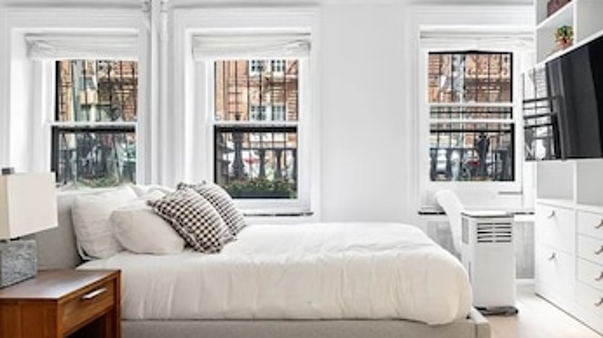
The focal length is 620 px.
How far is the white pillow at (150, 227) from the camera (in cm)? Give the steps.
Edge pixels: (115, 209), (167, 255)
True size ≈ 35.3 cm
Size in pixels = √((167 − 115)² + (255 − 209)²) = 69 px
Distance from the camera = focal length × true size ÷ size in pixels = 620 × 35.3 ÷ 69 = 317.2 cm
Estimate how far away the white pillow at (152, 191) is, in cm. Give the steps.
Edge pixels: (132, 188), (173, 189)
True size ≈ 27.0 cm
Size in pixels = √((173 − 132)² + (189 − 188)²) = 41 px
Distance from the camera = focal length × true size ÷ size in pixels = 620 × 27.0 ÷ 41 = 408.3 cm
